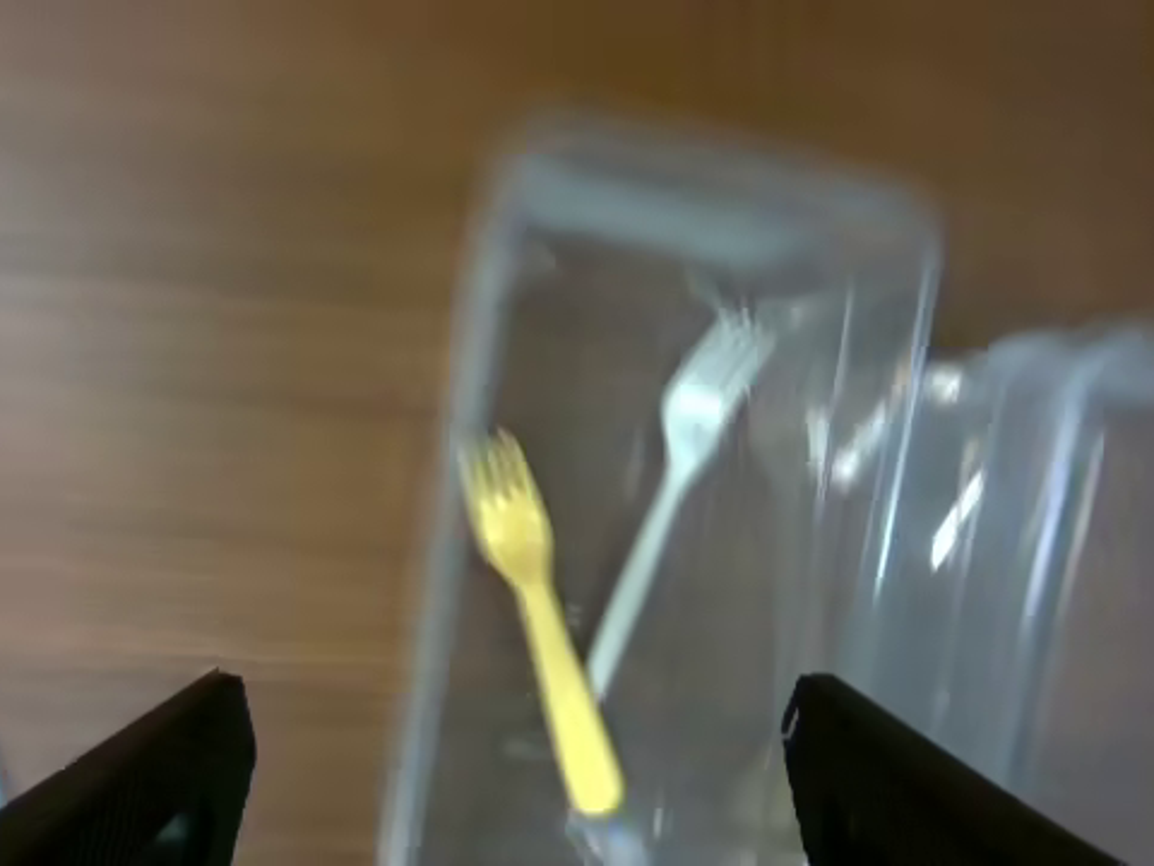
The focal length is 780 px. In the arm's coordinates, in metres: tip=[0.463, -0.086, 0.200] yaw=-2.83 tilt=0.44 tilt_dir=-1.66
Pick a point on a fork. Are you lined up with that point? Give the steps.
Fork: at (508, 513)
Where the gripper would land: (428, 491)
Offset right in the picture ~ 0.031 m
Offset up in the picture ~ -0.009 m
Picture right, in the arm's axes = (cos(yaw), sin(yaw)) = (cos(-2.83), sin(-2.83)) = (-0.952, -0.307)
Picture up, in the arm's axes = (-sin(yaw), cos(yaw)) = (0.307, -0.952)
Move = offset right * picture right + offset up * picture up = 0.031 * (-0.952, -0.307) + (-0.009) * (0.307, -0.952) = (-0.032, -0.001) m
New position = tip + move = (0.463, -0.086) + (-0.032, -0.001) = (0.431, -0.087) m
Length of the move = sqrt((-0.032)**2 + (-0.001)**2) = 0.032 m
Lined up (within 0.02 m)? 0.032 >= 0.02, so no
